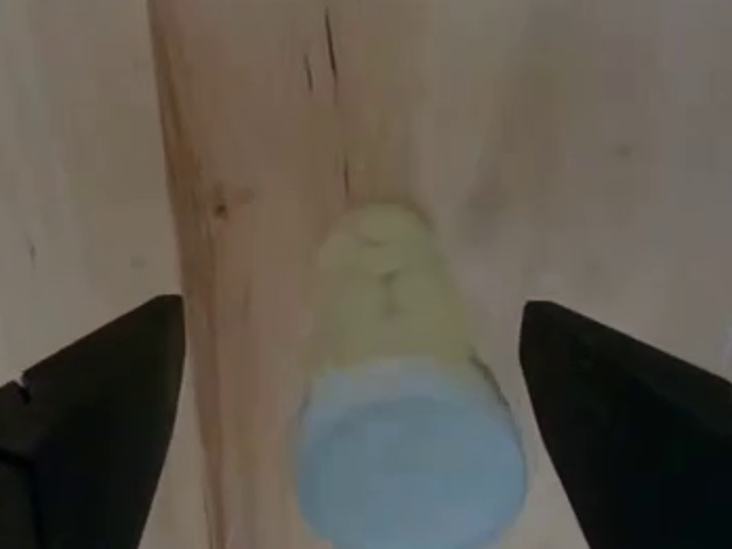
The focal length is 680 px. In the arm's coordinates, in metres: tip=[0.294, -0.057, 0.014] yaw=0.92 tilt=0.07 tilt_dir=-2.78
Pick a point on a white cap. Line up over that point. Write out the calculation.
White cap: pixel (396, 402)
Where the gripper would land: (367, 337)
Error right in the picture: about 0.002 m
Error up in the picture: about 0.013 m (measured parallel to the ground, though from here the point appears below the landing spot)
Picture right, in the arm's axes = (cos(yaw), sin(yaw)) = (cos(0.92), sin(0.92)) = (0.606, 0.796)
Picture up, in the arm's axes = (-sin(yaw), cos(yaw)) = (-0.796, 0.606)
Move = error right * picture right + error up * picture up = 0.002 * (0.606, 0.796) + 0.013 * (-0.796, 0.606) = (-0.009, 0.009) m
Target = tip + move = (0.294, -0.057) + (-0.009, 0.009) = (0.285, -0.048) m
Distance to move = sqrt((-0.009)^2 + 0.009^2) = 0.013 m
Lined up to begin with (within 0.02 m)? 0.013 < 0.02, so yes
